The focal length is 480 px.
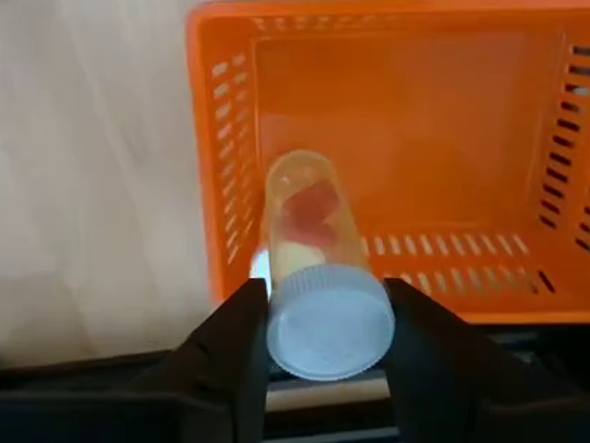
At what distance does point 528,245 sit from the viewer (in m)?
0.22

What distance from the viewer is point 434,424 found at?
0.234 ft

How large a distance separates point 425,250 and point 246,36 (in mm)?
118

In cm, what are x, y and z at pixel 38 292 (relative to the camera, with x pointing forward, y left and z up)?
(23.1, 12.8, -3.5)

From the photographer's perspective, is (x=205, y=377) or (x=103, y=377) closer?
(x=205, y=377)

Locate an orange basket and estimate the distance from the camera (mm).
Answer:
(443, 156), 213 mm

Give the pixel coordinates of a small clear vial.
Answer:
(314, 280)

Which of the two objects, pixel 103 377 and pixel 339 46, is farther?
pixel 103 377

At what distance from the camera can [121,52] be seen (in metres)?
0.19

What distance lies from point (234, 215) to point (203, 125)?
0.135 feet

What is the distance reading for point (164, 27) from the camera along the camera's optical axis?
0.620 ft

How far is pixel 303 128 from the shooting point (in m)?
0.20

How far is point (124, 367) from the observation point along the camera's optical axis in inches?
9.71

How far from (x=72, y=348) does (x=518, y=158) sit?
23.9 cm

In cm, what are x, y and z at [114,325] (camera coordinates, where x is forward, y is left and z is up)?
(24.3, 9.4, -5.4)

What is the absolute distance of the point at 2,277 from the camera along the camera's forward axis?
0.742 ft

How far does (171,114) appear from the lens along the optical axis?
203 mm
